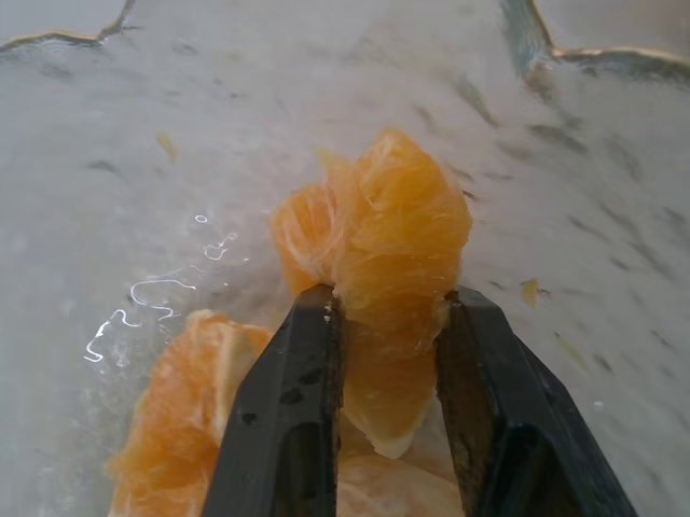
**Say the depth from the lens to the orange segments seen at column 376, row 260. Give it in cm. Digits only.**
7.9

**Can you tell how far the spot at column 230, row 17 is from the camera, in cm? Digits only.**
13.7

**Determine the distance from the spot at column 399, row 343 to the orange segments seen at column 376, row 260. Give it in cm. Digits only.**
1.9

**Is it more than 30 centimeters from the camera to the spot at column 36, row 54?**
Nope

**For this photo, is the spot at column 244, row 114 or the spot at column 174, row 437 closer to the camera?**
spot at column 174, row 437

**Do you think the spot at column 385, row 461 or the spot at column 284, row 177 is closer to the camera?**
spot at column 385, row 461

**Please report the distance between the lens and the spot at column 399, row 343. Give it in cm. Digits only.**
8.6

